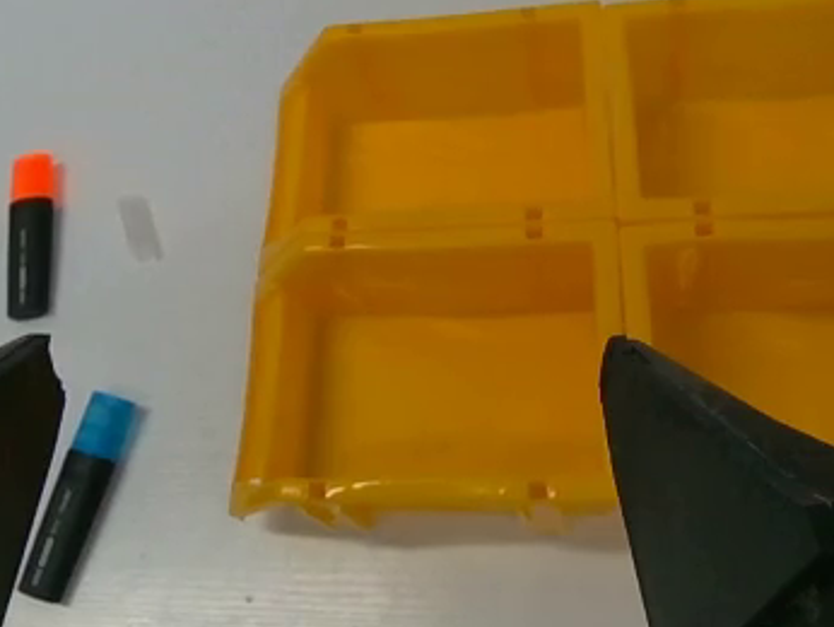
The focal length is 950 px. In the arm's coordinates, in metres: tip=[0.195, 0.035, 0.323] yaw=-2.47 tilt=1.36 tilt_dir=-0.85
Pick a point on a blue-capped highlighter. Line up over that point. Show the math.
Blue-capped highlighter: at (104, 432)
Spot straight below the gripper: (530, 599)
Error right in the image ≈ -0.208 m
Error up in the image ≈ 0.084 m
Image right, in the arm's axes = (cos(yaw), sin(yaw)) = (cos(-2.47), sin(-2.47)) = (-0.783, -0.622)
Image up, in the arm's axes = (-sin(yaw), cos(yaw)) = (0.622, -0.783)
Move = error right × image right + error up × image up = -0.208 × (-0.783, -0.622) + 0.084 × (0.622, -0.783) = (0.215, 0.064) m
Goal = tip + move = (0.195, 0.035) + (0.215, 0.064) = (0.410, 0.099) m
Length of the move = √(0.215² + 0.064²) = 0.224 m
Already lined up (within 0.02 m)? 0.224 ≥ 0.02, so no
